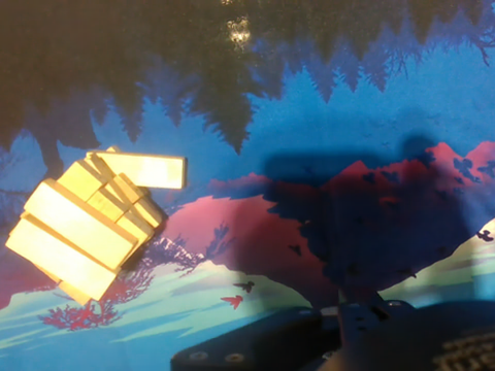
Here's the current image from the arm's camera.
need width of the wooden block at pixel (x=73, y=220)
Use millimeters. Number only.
28
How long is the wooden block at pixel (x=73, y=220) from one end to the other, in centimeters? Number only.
7.4
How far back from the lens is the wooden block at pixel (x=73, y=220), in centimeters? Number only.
32.9
